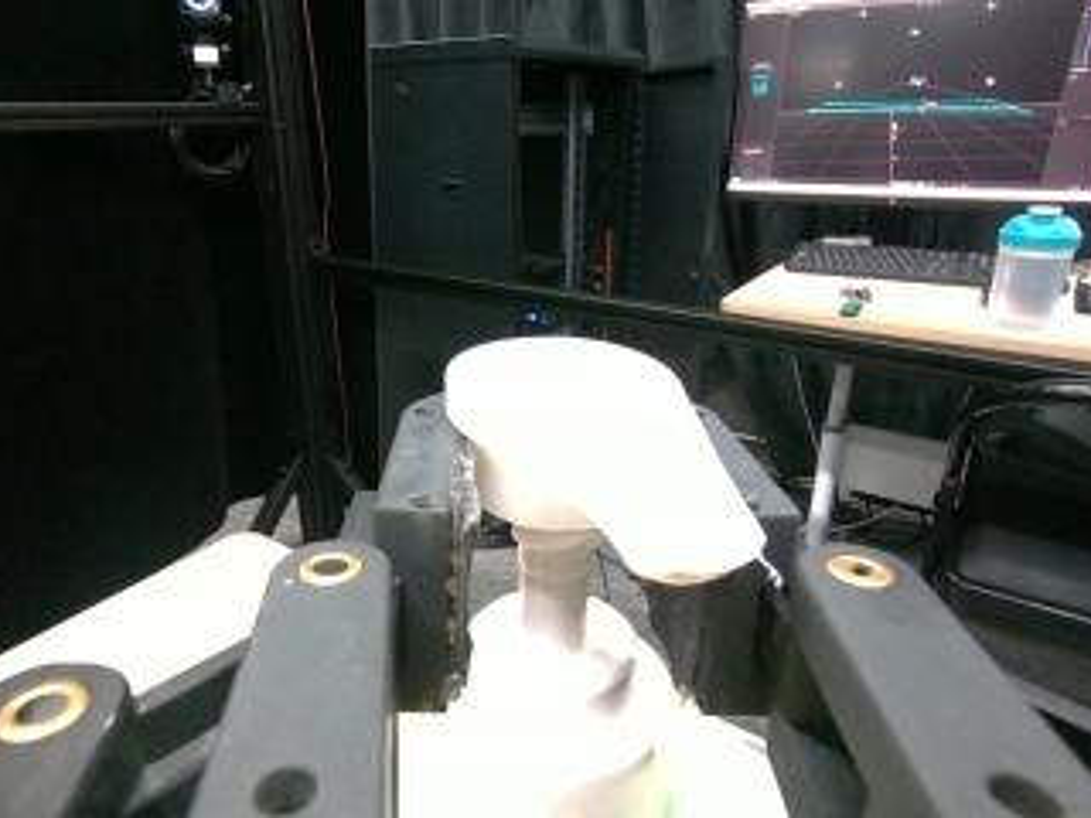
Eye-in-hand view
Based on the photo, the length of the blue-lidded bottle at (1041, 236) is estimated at 165 mm.
